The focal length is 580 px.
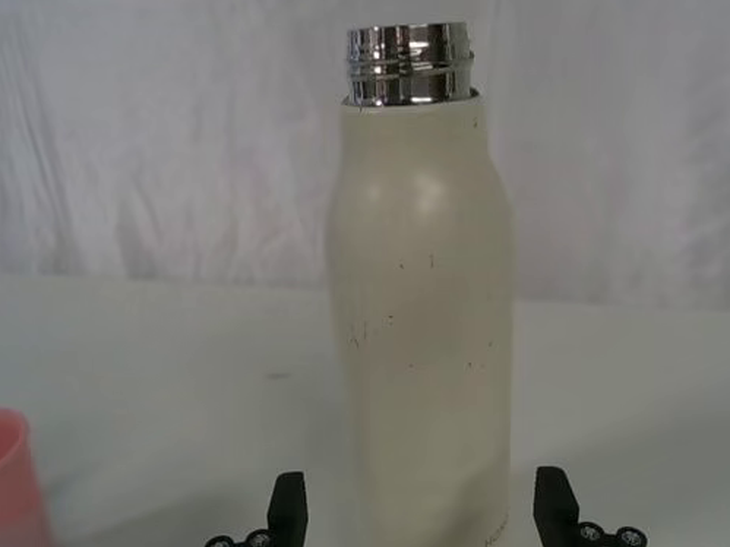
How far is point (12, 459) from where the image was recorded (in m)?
0.230

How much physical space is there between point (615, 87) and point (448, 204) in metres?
0.406

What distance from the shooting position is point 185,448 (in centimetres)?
36.3

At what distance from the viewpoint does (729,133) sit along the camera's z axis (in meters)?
0.478

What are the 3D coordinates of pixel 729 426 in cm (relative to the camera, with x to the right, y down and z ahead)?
(22.0, 9.2, 33.0)

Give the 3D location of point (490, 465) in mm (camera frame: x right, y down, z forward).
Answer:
(46, 71, 206)

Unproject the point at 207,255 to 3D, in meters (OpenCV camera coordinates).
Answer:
(-0.184, -0.021, 0.688)

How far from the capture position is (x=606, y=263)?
546 millimetres

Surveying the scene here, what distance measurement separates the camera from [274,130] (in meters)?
0.609

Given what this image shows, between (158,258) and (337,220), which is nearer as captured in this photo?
(337,220)

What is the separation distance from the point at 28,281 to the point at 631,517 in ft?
2.228

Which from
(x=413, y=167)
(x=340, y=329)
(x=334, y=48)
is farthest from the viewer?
(x=334, y=48)

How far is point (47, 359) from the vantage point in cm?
50.3

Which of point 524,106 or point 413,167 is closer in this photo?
point 413,167

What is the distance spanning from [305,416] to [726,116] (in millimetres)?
425

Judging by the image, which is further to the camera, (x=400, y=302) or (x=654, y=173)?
(x=654, y=173)

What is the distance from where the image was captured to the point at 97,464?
35.6cm

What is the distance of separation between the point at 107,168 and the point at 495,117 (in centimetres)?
44.8

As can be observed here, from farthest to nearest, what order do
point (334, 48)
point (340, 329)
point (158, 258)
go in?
point (158, 258) → point (334, 48) → point (340, 329)

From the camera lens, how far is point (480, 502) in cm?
20.8

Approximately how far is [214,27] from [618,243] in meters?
0.450

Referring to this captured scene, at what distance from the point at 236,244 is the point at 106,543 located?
0.415m

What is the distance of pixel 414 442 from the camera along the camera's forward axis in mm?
195
